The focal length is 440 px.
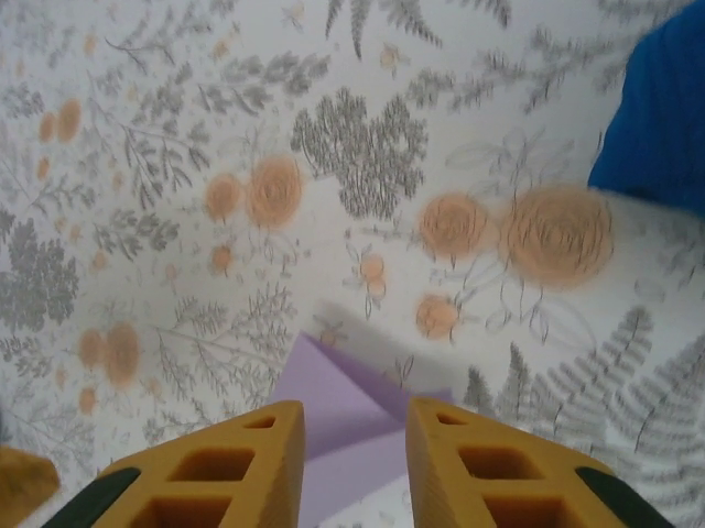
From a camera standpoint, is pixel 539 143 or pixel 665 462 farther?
pixel 539 143

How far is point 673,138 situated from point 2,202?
21.70 inches

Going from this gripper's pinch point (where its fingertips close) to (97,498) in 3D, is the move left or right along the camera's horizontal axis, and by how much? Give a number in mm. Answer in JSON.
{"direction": "left", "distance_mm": 35}

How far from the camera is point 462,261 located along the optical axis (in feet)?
0.599

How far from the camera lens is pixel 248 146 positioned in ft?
0.841

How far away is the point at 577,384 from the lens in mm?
156

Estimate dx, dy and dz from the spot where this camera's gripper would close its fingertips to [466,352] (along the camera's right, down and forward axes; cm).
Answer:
(4.6, 0.3, 8.5)

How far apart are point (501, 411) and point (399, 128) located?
132 mm

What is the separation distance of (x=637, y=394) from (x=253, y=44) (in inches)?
10.36

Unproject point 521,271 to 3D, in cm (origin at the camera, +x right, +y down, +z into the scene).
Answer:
(6.6, 0.3, 17.0)

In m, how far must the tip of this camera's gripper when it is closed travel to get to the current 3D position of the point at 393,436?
0.094

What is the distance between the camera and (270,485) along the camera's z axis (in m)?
0.061

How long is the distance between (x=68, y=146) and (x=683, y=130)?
0.431 m

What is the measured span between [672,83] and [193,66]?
27.7 cm

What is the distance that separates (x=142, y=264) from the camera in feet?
0.994

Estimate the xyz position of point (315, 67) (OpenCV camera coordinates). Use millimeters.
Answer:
(-21, -106, 234)

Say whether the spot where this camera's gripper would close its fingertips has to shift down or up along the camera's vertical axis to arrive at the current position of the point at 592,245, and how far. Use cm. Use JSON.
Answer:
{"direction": "up", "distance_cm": 4.0}

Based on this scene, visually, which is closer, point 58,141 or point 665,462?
point 665,462

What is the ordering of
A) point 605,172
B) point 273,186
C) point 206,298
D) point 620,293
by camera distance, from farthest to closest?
point 206,298 → point 273,186 → point 620,293 → point 605,172

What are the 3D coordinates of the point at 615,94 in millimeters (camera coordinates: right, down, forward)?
(96, -62, 157)

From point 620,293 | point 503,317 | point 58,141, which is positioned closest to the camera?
point 620,293

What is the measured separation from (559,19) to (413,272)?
0.117 metres

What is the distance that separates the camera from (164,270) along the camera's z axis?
0.289 meters

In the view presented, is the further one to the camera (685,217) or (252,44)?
(252,44)

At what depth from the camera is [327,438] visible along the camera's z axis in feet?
0.624

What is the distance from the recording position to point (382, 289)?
0.201 meters

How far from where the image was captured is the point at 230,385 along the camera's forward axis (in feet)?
0.813
